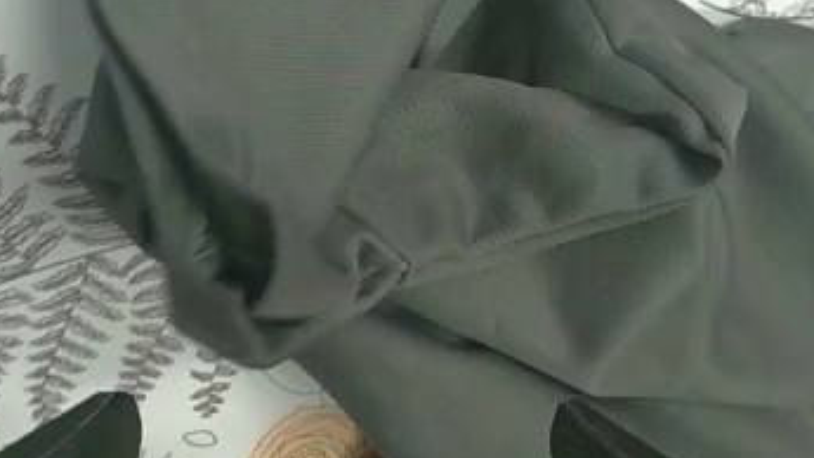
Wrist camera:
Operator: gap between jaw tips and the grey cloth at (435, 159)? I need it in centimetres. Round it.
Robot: 7 centimeters
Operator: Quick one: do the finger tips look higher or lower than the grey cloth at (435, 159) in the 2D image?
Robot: lower
